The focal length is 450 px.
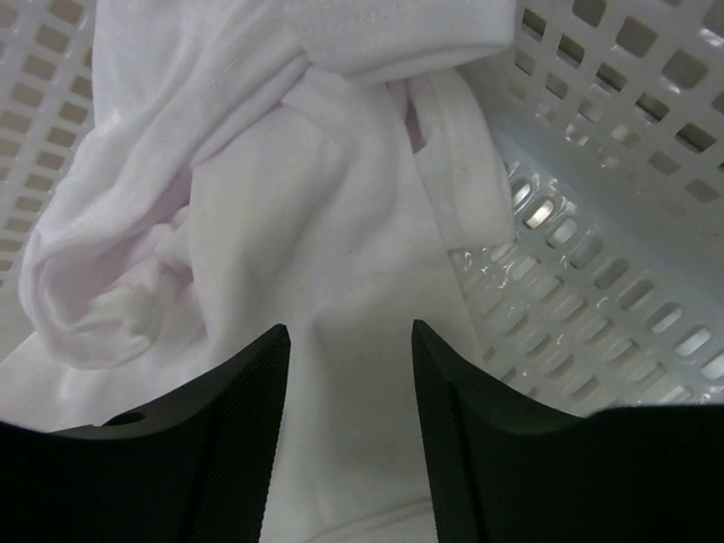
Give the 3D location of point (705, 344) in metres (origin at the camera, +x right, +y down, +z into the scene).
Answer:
(0.099, 0.020, 0.127)

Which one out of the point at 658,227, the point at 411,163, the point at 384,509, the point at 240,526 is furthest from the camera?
the point at 384,509

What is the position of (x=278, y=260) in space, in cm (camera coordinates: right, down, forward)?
(-3.0, -0.5, 15.8)

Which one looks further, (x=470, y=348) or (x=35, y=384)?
(x=35, y=384)

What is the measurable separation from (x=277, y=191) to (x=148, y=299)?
0.186 feet

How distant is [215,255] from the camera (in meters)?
0.158

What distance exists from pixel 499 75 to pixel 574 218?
4.9 cm

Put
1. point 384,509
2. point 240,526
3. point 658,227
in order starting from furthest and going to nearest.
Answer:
1. point 384,509
2. point 658,227
3. point 240,526

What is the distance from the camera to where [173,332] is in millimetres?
174

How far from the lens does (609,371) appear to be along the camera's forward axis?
138 millimetres

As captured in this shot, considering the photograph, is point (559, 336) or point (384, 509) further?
point (384, 509)

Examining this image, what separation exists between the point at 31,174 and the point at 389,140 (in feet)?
0.425

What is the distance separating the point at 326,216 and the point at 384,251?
2.4cm

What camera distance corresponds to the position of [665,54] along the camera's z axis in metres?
0.081

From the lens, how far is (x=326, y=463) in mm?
177

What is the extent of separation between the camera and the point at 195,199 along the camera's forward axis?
6.16 inches

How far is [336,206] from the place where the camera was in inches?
6.00

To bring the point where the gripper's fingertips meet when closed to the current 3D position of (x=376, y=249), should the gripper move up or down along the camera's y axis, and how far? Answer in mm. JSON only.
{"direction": "up", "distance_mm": 29}

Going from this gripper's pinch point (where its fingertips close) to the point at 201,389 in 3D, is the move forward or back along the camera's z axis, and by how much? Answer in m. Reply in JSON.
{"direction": "back", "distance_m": 0.058}

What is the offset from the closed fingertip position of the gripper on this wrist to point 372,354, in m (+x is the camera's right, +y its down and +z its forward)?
(0.008, 0.010, 0.018)

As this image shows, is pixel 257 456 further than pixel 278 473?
No

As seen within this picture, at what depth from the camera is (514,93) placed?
131mm

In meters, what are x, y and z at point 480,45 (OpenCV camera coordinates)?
(0.025, -0.050, 0.096)

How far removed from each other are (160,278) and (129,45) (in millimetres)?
76

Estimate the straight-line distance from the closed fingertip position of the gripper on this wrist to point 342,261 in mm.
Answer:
27

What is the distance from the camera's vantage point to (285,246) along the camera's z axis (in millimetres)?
157

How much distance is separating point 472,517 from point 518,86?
0.112 metres
